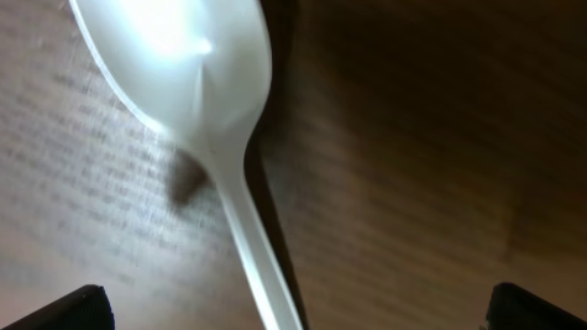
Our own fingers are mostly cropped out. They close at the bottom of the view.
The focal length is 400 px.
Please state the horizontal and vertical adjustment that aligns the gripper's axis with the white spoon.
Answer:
left 0.03 m; up 0.07 m
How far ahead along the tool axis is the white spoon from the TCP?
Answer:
around 0.02 m
